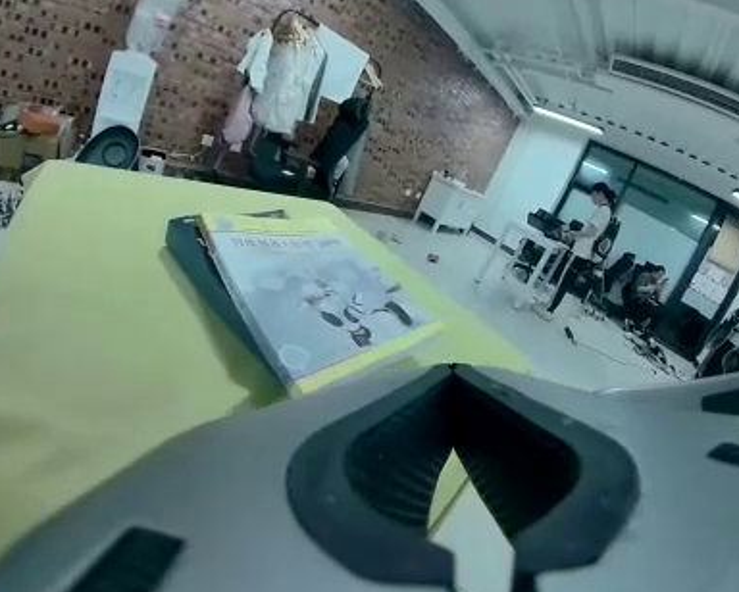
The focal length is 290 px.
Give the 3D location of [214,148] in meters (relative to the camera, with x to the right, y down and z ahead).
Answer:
(-1.387, -1.177, 2.250)

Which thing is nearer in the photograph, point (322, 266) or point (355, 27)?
point (322, 266)

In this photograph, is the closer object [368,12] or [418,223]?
[368,12]

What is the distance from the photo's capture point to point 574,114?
3.400 meters

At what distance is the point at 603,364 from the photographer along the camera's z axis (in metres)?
2.251

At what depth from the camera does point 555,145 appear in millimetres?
3892

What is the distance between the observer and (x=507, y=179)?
4542 mm

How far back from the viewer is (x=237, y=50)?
5.946ft

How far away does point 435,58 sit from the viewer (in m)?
2.803

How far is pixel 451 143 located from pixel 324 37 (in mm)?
2770

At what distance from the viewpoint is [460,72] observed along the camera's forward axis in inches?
123.91

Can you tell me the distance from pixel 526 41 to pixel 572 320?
3.650 meters

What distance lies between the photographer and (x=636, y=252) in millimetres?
3545

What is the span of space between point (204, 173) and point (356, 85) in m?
1.571

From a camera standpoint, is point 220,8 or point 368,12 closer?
point 220,8

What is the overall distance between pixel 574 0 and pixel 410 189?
10.231 feet

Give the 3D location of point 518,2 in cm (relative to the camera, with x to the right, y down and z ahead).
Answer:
(140.1, -303.5, 177.9)

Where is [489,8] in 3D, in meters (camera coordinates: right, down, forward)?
(1.212, -3.275, 2.107)

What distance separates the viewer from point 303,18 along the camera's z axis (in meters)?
1.618

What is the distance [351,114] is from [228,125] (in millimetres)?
898

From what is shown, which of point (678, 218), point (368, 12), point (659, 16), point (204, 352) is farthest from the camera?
point (678, 218)

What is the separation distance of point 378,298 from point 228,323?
0.161m

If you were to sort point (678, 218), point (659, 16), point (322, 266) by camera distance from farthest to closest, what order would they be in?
point (678, 218) > point (659, 16) > point (322, 266)
